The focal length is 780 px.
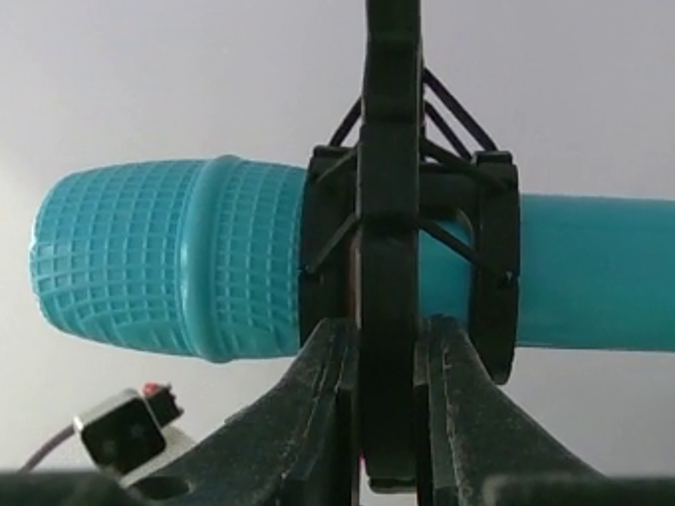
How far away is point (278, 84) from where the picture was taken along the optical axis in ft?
2.770

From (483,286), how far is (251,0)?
0.762m

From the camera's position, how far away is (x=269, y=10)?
0.841m

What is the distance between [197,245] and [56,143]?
806 mm

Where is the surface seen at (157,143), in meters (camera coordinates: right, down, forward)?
(-0.194, -0.120, 0.875)

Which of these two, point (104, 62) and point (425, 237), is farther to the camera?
point (104, 62)

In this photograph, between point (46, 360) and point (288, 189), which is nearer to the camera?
point (288, 189)

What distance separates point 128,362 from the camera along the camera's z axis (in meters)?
0.892

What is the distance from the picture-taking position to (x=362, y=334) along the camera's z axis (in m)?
0.129

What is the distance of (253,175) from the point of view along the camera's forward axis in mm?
158

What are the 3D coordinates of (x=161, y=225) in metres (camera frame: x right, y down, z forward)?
(-0.034, -0.006, 0.156)

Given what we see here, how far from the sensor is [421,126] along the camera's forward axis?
0.439ft

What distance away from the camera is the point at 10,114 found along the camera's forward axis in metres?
0.906

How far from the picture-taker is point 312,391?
102 millimetres

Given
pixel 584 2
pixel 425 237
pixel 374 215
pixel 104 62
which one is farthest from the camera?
pixel 104 62

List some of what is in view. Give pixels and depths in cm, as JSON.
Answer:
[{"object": "clip", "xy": [394, 245], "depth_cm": 12.7}]

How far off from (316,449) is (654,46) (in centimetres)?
79.1

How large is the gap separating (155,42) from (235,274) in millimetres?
773
